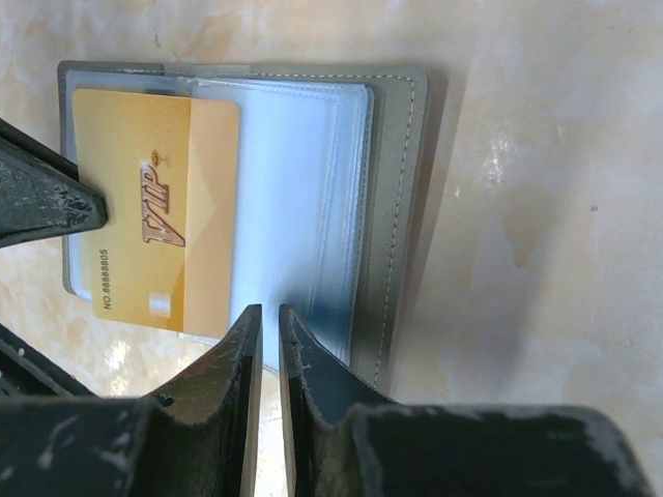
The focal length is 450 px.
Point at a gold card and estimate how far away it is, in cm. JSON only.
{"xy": [155, 142], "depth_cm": 15.1}
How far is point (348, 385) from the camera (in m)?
0.08
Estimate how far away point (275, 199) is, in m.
0.14
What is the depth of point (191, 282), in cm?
16.2
